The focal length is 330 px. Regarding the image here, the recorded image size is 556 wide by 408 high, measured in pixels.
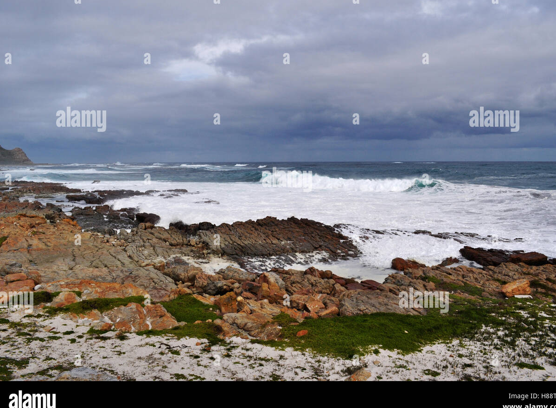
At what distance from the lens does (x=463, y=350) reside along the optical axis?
6547mm

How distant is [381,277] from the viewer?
43.1 feet

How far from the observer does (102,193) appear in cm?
3461

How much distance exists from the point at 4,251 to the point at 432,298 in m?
14.4

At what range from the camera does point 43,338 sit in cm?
648

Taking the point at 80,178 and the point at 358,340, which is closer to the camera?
the point at 358,340

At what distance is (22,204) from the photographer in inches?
979

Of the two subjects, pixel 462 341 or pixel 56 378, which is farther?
pixel 462 341

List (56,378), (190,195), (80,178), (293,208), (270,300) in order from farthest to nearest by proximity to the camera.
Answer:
(80,178) → (190,195) → (293,208) → (270,300) → (56,378)

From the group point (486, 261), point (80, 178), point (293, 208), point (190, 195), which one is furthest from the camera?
point (80, 178)

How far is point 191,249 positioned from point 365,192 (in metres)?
28.0

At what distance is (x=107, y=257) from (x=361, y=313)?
9800 millimetres

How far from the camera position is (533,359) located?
623 cm

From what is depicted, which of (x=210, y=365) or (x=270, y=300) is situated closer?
(x=210, y=365)

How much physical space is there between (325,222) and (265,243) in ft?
18.8

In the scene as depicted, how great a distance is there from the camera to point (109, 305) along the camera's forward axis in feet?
26.3

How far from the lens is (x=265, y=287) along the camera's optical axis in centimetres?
1009

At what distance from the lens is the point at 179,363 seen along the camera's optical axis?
582 cm

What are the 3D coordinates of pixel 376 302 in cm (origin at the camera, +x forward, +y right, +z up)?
(881, 267, -265)

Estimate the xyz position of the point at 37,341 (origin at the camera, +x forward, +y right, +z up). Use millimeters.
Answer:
(6323, -4501, -2576)

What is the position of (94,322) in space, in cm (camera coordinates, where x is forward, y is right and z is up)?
(728, -397, -257)

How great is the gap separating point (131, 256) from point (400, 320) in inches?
421

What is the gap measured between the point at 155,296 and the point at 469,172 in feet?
241
